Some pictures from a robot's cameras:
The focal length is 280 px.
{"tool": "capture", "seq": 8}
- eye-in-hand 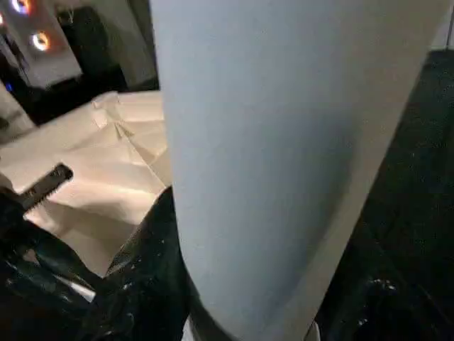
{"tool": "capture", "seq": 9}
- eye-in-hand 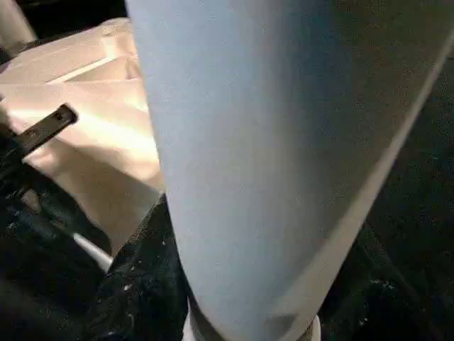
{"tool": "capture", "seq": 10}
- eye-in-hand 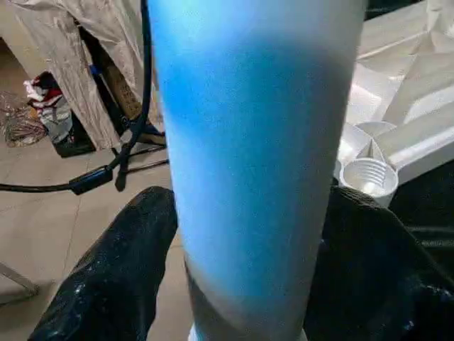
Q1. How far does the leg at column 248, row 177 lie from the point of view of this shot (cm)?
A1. 5.6

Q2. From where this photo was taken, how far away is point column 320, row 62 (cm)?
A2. 4.8

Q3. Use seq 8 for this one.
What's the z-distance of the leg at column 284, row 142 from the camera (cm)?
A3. 4.6

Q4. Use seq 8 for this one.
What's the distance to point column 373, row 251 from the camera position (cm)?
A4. 7.2

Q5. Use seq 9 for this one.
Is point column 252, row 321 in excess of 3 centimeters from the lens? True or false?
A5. True.

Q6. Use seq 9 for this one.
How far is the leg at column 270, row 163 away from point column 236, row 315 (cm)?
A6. 4.6

